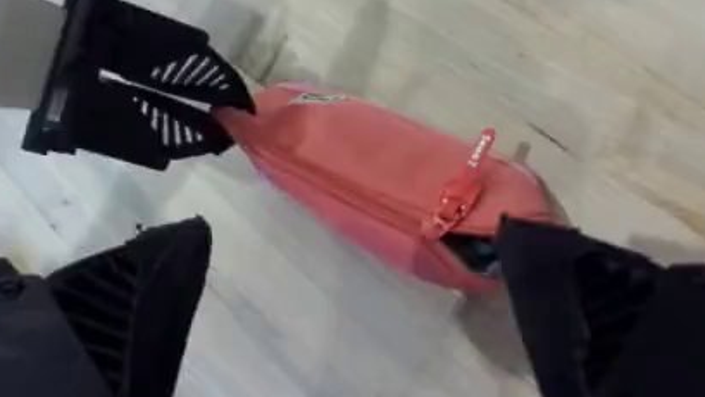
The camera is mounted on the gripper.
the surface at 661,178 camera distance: 373 millimeters
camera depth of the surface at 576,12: 400 millimeters
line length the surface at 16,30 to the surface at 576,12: 321 millimeters
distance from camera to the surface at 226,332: 498 millimeters
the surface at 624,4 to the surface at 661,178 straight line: 110 millimeters
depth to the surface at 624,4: 388 millimeters
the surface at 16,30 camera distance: 293 millimeters
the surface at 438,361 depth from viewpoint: 422 millimeters
